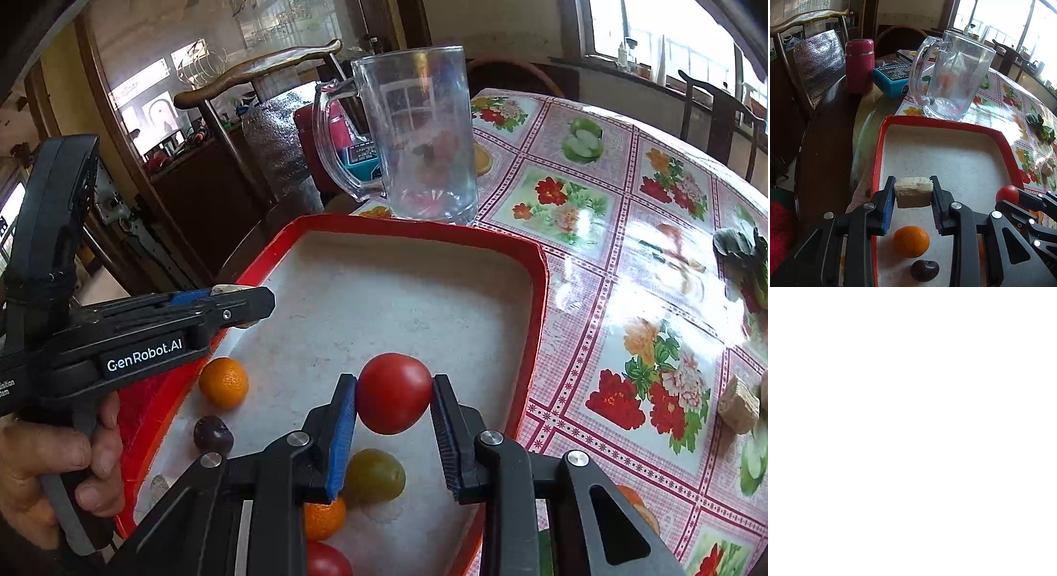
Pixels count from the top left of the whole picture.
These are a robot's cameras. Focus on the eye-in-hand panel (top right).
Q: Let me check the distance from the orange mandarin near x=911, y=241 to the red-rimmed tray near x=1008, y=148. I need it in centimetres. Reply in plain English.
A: The orange mandarin near x=911, y=241 and the red-rimmed tray near x=1008, y=148 sit about 20.3 centimetres from each other.
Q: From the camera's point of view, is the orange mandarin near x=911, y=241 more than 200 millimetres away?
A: No
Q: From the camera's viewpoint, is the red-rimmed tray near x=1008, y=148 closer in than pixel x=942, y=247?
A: No
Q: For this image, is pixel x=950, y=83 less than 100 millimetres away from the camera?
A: No
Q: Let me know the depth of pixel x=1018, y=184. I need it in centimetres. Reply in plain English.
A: The distance from the camera to pixel x=1018, y=184 is 15.4 centimetres.
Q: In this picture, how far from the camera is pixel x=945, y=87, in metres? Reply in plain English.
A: In camera coordinates, pixel x=945, y=87 has a depth of 0.183 metres.
